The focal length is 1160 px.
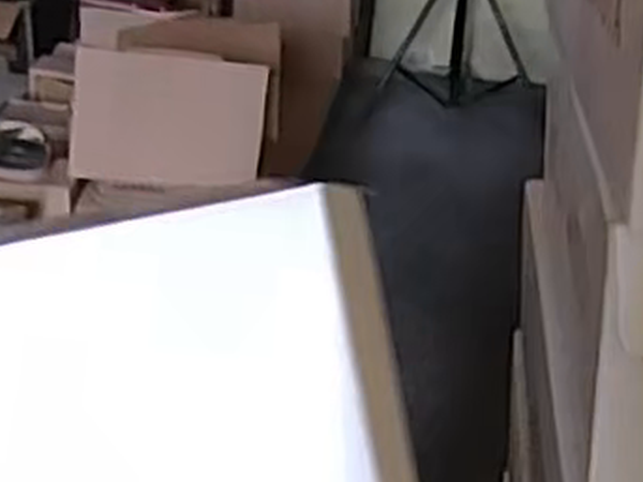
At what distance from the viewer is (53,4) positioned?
2690mm

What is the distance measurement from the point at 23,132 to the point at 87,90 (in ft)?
0.431

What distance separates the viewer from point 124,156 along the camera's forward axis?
5.422 ft

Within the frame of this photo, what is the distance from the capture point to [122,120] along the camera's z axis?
5.385 ft

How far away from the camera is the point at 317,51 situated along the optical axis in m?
2.553

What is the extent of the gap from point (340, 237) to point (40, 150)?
153.7 centimetres

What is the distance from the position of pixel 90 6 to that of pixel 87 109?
83.8 cm

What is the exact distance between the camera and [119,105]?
1640 mm

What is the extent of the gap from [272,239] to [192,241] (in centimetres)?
1.5

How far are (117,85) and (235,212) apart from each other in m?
1.466

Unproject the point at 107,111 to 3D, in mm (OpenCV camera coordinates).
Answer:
(-297, -181, 1640)

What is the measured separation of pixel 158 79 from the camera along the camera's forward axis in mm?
1618

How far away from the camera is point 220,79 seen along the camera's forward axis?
160.6cm

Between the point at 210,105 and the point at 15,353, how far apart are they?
1419 mm

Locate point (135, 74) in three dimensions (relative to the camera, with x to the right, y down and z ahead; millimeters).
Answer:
(-256, -232, 1627)

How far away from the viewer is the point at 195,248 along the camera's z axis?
20.9 centimetres

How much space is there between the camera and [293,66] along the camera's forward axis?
2.547m

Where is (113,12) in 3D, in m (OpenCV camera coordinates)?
(-0.417, -0.461, 2.361)
